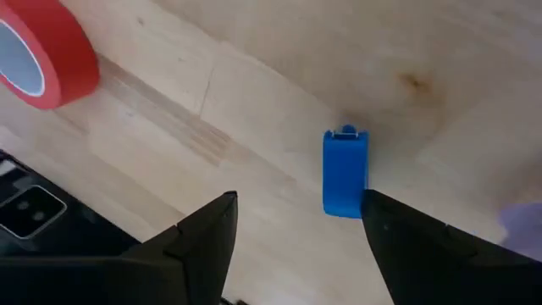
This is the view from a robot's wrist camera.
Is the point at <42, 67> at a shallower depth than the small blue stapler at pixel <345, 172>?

no

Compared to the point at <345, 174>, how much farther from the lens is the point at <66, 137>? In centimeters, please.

10.5 centimeters

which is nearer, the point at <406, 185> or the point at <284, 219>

the point at <406, 185>

